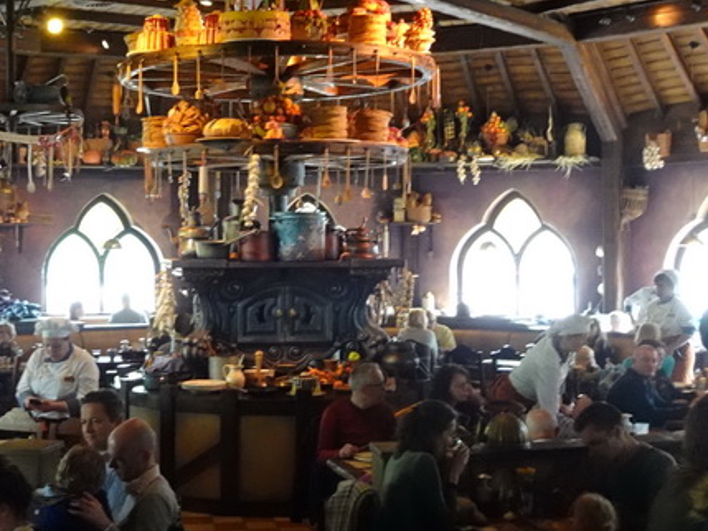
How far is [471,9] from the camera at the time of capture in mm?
12128

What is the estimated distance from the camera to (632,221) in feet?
54.8

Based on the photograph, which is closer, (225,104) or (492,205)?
(225,104)

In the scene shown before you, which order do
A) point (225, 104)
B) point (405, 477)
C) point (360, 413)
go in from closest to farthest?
1. point (405, 477)
2. point (360, 413)
3. point (225, 104)

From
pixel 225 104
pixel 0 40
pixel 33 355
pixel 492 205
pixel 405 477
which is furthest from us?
pixel 492 205

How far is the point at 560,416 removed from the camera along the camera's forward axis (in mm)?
8001

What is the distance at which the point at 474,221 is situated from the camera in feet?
57.5

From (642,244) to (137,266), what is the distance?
758 centimetres

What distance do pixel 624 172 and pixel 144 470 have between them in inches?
509

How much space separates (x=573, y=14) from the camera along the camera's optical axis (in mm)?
14767

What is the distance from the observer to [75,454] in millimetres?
4408

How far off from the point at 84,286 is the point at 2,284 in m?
1.34

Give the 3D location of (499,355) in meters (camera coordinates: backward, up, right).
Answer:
(-12.76, -1.00, 1.59)

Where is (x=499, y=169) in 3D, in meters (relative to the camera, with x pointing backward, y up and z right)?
(-17.11, 1.45, 2.15)

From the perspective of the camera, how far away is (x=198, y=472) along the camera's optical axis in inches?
357

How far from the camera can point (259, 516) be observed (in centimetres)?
896

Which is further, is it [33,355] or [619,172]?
[619,172]

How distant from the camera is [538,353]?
8.30 metres

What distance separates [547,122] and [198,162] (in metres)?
7.33

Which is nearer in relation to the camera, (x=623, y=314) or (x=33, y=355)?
(x=33, y=355)

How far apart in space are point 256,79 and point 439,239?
872cm

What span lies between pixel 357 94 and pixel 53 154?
19.8ft

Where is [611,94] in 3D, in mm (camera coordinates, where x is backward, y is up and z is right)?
(-16300, 2429, 3618)
